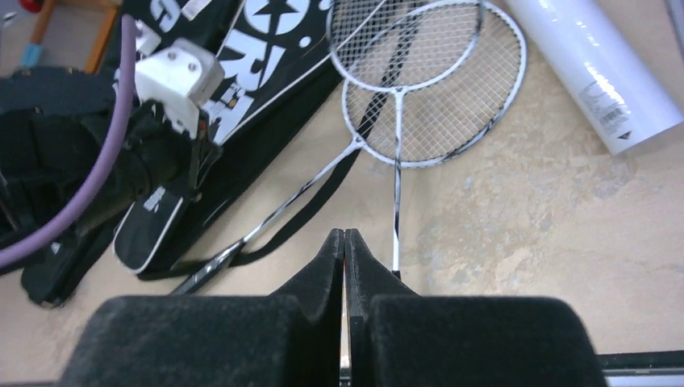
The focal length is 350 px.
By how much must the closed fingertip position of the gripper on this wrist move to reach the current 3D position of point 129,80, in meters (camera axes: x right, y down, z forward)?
(-0.132, -0.088, 0.061)

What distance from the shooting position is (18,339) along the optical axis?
0.59m

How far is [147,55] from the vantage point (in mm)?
288

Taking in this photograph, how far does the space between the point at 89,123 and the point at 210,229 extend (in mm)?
320

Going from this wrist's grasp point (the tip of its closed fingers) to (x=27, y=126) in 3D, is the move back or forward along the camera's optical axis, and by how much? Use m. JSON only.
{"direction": "forward", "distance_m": 0.048}

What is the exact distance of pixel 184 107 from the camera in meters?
0.29

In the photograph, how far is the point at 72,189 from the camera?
0.23 metres

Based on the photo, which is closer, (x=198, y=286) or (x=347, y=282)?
(x=347, y=282)

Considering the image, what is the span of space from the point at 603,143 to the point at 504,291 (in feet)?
0.66

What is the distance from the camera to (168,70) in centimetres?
27.4

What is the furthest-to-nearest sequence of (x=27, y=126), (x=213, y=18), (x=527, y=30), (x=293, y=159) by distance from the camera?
1. (x=213, y=18)
2. (x=293, y=159)
3. (x=527, y=30)
4. (x=27, y=126)

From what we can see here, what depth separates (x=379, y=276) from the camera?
0.301 ft

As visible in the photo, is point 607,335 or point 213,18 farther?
point 213,18

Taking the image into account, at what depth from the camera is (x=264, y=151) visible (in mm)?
490

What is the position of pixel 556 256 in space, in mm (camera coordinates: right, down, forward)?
(233, 64, 389)

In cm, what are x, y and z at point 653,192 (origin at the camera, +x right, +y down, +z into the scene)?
(32.6, -0.8, 37.0)

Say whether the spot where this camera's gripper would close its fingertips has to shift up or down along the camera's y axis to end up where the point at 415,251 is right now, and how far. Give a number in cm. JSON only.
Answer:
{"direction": "down", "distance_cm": 5.0}

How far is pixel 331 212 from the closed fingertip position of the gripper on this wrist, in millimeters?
319

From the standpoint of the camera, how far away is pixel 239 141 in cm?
50.3

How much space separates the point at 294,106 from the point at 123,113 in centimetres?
29.1

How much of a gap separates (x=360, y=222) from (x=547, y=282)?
0.23m

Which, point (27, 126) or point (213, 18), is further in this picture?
point (213, 18)

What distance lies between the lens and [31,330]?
0.59 metres

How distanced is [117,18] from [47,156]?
0.53 metres

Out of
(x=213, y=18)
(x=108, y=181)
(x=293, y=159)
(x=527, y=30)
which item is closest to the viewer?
(x=108, y=181)

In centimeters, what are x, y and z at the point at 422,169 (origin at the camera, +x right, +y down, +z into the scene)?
(9.2, -3.7, 44.1)

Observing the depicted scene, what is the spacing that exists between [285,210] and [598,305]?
1.266 ft
